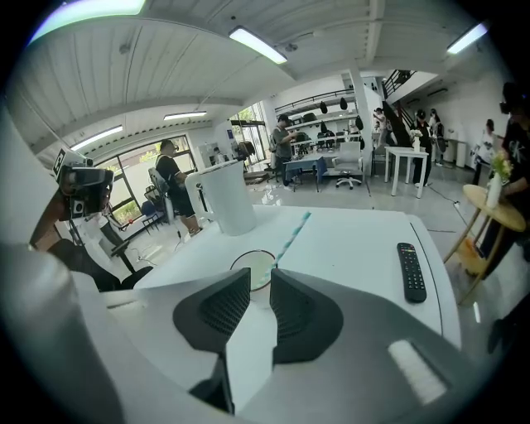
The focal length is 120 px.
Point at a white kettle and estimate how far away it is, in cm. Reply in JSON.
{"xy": [225, 199], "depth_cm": 38.1}
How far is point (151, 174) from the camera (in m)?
1.49
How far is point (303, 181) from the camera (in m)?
3.10
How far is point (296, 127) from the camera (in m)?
2.75
